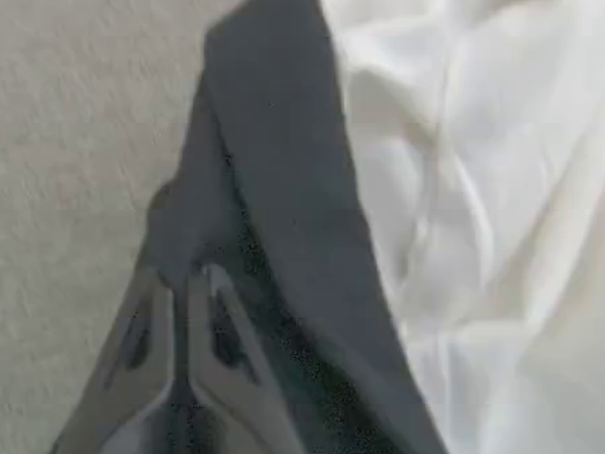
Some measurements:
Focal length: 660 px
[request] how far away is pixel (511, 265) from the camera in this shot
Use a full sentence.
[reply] The estimated depth of pixel (511, 265) from the camera is 13.6cm.
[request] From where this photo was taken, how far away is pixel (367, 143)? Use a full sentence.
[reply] From where the picture was taken, pixel (367, 143) is about 13.9cm away.
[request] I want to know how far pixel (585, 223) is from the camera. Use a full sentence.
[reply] Seen from the camera, pixel (585, 223) lies at a depth of 13.7cm.
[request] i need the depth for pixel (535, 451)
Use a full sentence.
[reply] Pixel (535, 451) has a depth from the camera of 12.6cm.
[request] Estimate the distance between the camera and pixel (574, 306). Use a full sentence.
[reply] The depth at pixel (574, 306) is 13.3cm.
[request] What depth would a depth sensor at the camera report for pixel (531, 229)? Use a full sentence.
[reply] In camera coordinates, pixel (531, 229) has a depth of 13.7cm.
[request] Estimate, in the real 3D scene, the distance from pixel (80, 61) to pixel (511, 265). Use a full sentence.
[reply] The distance separating pixel (80, 61) and pixel (511, 265) is roughly 13.1cm.
